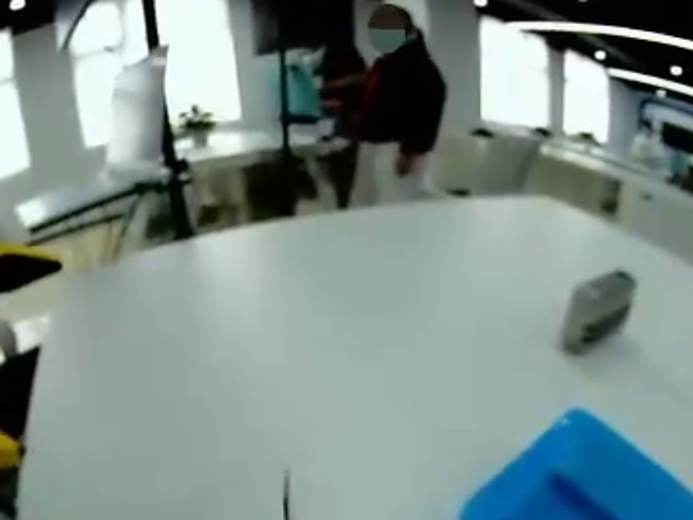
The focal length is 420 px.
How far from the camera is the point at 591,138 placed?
4710 mm

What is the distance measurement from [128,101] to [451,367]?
0.784 m

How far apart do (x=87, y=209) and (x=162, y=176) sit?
14.0 centimetres

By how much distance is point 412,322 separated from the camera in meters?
0.421

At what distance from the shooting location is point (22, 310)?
2.127 meters

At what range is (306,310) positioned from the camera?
0.442 metres

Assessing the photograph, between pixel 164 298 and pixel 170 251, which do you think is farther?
pixel 170 251

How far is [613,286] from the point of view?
0.374 m

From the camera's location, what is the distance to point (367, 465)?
9.64 inches

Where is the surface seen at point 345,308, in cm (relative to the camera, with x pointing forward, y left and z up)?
(44.6, 0.1, -5.2)

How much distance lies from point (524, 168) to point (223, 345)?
1.816 m

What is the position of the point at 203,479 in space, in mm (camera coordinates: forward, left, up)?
(228, 91, -138)

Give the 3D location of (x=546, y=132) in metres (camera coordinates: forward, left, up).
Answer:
(5.252, -2.799, 1.937)

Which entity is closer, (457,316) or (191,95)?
(457,316)

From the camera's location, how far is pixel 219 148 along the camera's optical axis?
7.655 feet

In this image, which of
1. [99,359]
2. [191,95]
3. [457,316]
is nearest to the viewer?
[99,359]

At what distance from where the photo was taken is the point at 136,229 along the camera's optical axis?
6.365ft

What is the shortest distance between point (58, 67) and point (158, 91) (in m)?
3.840

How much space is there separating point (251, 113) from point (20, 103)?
2.428 m

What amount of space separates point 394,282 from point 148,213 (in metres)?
1.822

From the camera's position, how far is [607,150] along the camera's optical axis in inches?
184.37

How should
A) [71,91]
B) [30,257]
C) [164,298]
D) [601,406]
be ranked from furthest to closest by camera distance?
[71,91]
[164,298]
[601,406]
[30,257]
